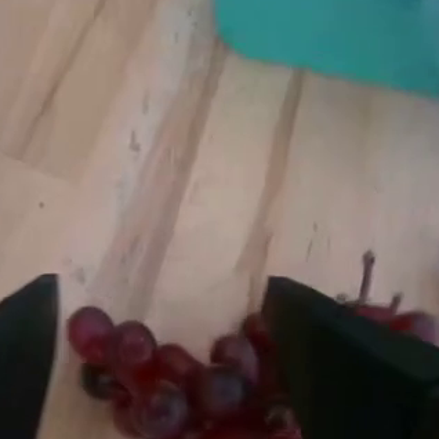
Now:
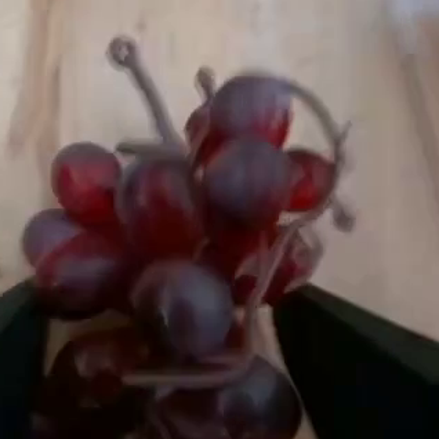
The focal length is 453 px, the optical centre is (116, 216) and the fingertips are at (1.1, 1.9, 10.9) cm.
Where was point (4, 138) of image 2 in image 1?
[233, 264]
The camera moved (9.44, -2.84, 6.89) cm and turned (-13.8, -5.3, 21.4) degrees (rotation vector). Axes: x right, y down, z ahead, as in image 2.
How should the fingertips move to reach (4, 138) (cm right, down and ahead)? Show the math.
Same point in image 1: (233, 264)
Lens distortion: small
Without the rotation = (233, 264) rotated by (13.8, 5.3, -21.4) degrees = (270, 100)
Disparity in x = 270 − 4 = 266 px
Pixels from centre = 270 − 116 = 154 px
Depth = (focal length × move right − pixels from centre × move ahead) ÷ disparity = (453 × 9.44 − 154 × 6.89) ÷ 266 = (4276.32 − 1061.06) ÷ 266 = 3215.26 ÷ 266 = 12.1 cm
Right of the camera = (x − centre x) × depth ÷ focal length = (4 − 116) × 12.1 ÷ 453 = -3.0 cm
Down from the camera = (y − centre y) × depth ÷ focal length = (138 − 216) × 12.1 ÷ 453 = -2.1 cm
From the fingertips = (right, down, depth) − fingertips = (-3.0, -2.1, 12.1) − (1.1, 1.9, 10.9) = (-4.1, -4.0, 1.2) cm
Is that point where the fingertips would close? no
